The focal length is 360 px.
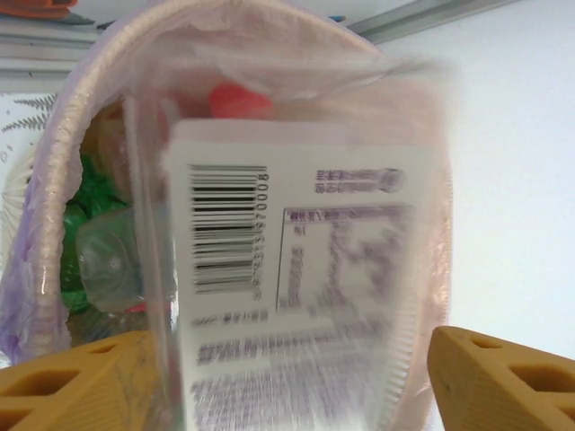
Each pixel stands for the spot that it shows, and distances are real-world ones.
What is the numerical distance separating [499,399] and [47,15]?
0.445 metres

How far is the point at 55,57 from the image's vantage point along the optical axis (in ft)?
1.125

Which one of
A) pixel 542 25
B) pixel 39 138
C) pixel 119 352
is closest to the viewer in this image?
pixel 119 352

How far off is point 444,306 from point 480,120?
35.1 cm

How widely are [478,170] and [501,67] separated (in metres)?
0.138

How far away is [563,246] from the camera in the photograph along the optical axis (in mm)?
460

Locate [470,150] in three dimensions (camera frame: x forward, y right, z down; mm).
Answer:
(513, 273, -95)

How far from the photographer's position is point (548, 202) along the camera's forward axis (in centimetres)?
46.1

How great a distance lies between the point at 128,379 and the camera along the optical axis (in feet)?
0.265

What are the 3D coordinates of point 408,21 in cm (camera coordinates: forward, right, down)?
(47.4, 16.9, -26.4)

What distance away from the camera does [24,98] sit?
0.316 meters

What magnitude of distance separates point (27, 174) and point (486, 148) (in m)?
0.555

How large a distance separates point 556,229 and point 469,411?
0.503m

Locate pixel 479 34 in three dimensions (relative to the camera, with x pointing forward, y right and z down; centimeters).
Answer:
(47.2, 26.4, -24.4)

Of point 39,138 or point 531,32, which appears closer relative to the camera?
point 39,138

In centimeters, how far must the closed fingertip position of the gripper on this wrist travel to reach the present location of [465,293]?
56.3

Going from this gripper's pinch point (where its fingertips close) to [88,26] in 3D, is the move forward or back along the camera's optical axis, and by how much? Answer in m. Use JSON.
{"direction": "forward", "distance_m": 0.277}

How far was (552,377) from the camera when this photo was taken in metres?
0.070

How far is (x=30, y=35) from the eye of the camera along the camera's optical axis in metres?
0.341

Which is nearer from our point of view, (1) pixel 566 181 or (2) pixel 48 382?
(2) pixel 48 382

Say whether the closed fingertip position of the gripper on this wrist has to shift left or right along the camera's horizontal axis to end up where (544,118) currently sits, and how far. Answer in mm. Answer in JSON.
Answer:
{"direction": "right", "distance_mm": 329}

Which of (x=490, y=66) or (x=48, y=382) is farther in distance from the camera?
(x=490, y=66)

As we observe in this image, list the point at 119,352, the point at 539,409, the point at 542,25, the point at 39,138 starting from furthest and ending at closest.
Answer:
the point at 542,25 → the point at 39,138 → the point at 119,352 → the point at 539,409

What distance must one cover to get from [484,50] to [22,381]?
57.6cm

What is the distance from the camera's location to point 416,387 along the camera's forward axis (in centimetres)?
25.1

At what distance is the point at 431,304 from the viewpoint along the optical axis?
0.252 m

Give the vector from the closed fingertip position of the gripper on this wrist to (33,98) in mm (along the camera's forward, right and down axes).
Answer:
(227, -231, -142)
